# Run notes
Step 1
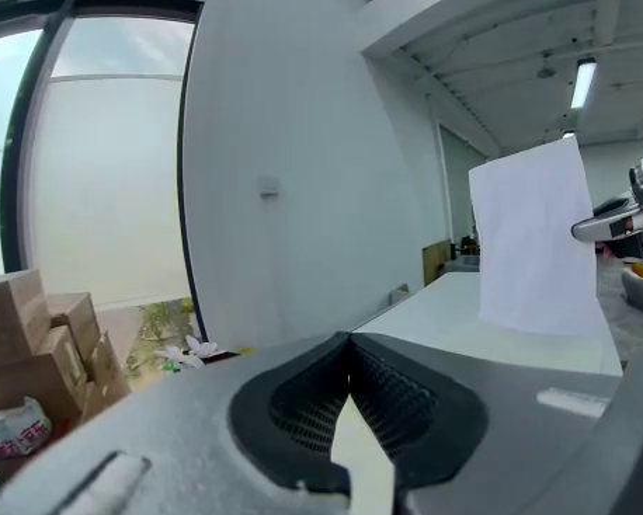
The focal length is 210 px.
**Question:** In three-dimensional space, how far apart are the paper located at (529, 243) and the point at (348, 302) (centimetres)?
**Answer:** roughly 109.3 cm

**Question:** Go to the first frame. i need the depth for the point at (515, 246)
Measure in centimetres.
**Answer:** roughly 25.5 cm

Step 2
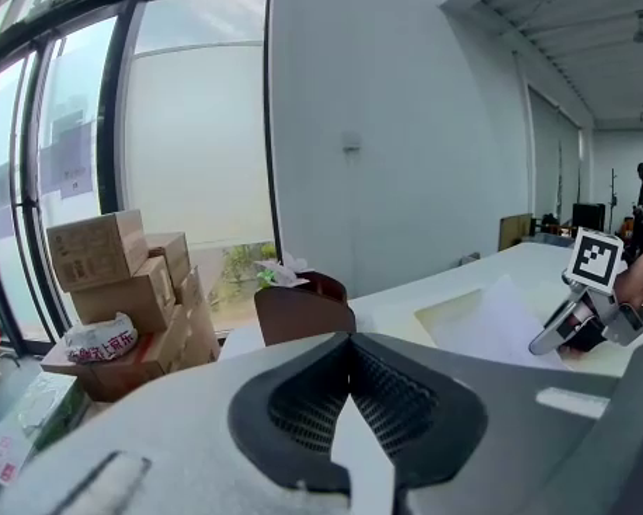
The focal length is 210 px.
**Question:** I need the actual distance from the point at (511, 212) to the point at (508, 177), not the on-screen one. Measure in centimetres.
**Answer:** roughly 31.5 cm

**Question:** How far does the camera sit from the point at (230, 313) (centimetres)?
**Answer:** roughly 138.7 cm

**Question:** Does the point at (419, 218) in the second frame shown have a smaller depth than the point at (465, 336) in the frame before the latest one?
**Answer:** nope

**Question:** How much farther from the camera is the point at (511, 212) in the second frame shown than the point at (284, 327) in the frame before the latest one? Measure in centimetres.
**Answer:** 33.9 cm

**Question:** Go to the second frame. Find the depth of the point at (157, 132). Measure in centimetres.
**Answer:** roughly 93.1 cm

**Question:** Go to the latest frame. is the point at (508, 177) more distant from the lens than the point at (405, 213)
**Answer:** yep

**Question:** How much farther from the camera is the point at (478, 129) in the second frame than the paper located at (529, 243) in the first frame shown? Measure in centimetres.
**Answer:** 84.8 cm

